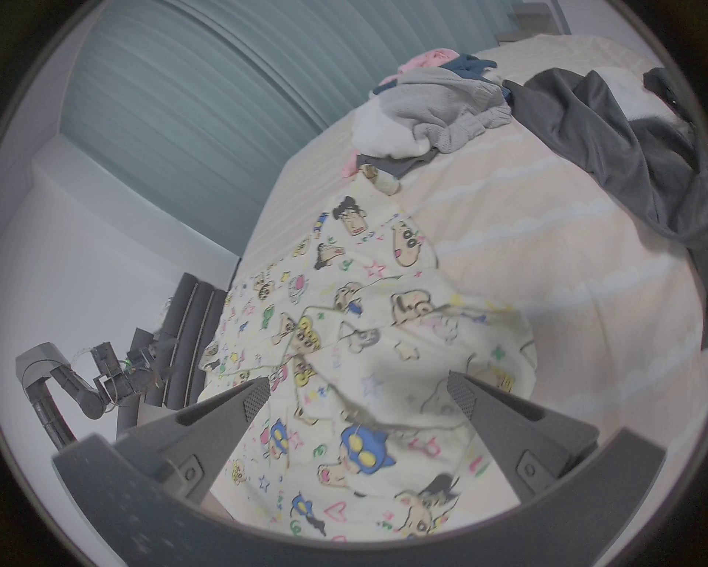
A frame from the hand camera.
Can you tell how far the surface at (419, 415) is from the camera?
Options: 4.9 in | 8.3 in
4.9 in
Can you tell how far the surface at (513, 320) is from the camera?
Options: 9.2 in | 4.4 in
4.4 in
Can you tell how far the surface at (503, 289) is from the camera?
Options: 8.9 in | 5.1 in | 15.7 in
5.1 in
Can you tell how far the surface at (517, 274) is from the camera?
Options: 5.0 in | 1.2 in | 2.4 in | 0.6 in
5.0 in
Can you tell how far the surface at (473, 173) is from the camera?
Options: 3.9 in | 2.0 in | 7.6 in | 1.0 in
7.6 in
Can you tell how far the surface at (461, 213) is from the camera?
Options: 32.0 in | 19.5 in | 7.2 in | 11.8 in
7.2 in
